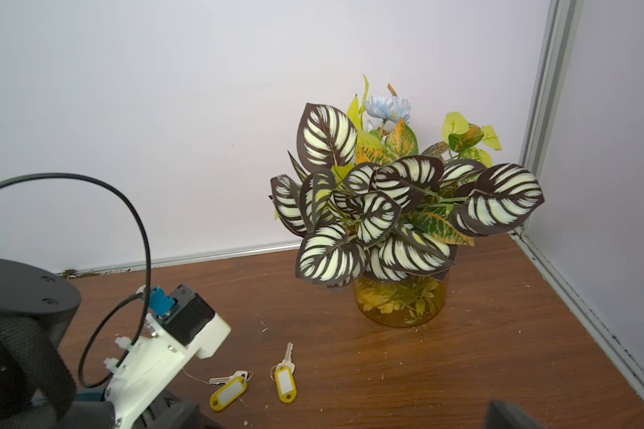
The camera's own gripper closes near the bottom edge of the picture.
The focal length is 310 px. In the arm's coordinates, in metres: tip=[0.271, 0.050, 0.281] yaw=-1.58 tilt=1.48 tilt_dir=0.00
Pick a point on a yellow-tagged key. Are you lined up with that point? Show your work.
Yellow-tagged key: at (287, 388)
Going straight down, the gripper lands: below the picture
Error right in the picture ≈ -0.104 m
Error up in the picture ≈ 0.194 m
Picture right, in the arm's axes = (cos(yaw), sin(yaw)) = (cos(-1.58), sin(-1.58)) = (-0.009, -1.000)
Picture up, in the arm's axes = (-sin(yaw), cos(yaw)) = (1.000, -0.009)
Move = error right * picture right + error up * picture up = -0.104 * (-0.009, -1.000) + 0.194 * (1.000, -0.009) = (0.195, 0.102) m
Target = tip + move = (0.271, 0.050) + (0.195, 0.102) = (0.466, 0.152) m
Length of the move = sqrt(0.195^2 + 0.102^2) = 0.220 m
Lined up (within 0.02 m)? 0.220 >= 0.02, so no
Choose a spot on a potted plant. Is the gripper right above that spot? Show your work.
Potted plant: at (382, 204)
Going straight down, the gripper lands: below the picture
Error right in the picture ≈ 0.032 m
Error up in the picture ≈ 0.172 m
Picture right, in the arm's axes = (cos(yaw), sin(yaw)) = (cos(-1.58), sin(-1.58)) = (-0.009, -1.000)
Picture up, in the arm's axes = (-sin(yaw), cos(yaw)) = (1.000, -0.009)
Move = error right * picture right + error up * picture up = 0.032 * (-0.009, -1.000) + 0.172 * (1.000, -0.009) = (0.172, -0.034) m
Target = tip + move = (0.271, 0.050) + (0.172, -0.034) = (0.443, 0.016) m
Length of the move = sqrt(0.172^2 + (-0.034)^2) = 0.175 m
Lined up (within 0.02 m)? 0.175 >= 0.02, so no
